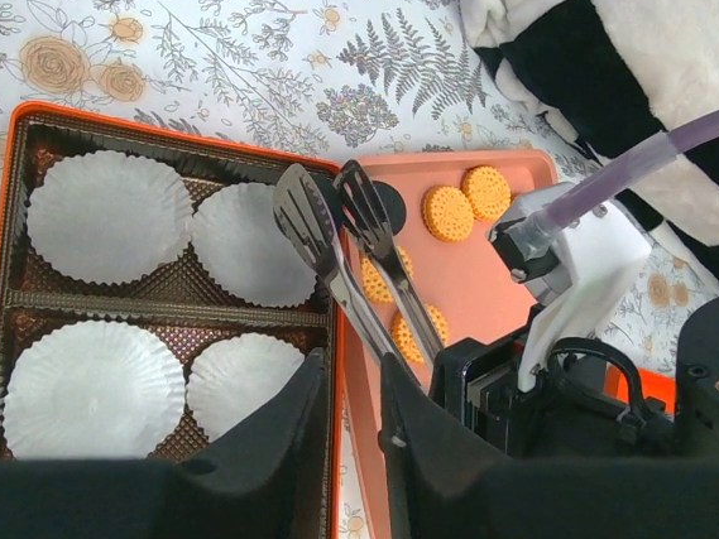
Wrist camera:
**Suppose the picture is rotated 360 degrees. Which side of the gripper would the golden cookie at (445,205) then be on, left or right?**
right

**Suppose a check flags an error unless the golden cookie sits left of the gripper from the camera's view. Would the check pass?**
no

